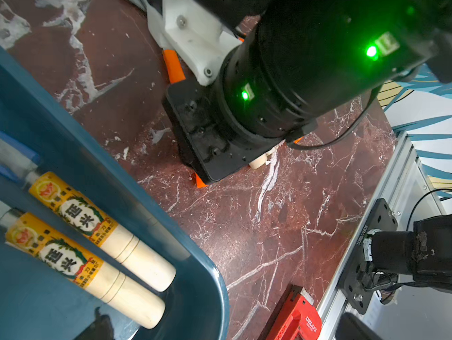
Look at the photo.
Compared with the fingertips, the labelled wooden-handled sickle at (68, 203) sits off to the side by 12 centimeters left.
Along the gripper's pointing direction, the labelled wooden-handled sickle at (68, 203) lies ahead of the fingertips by 9 centimeters.
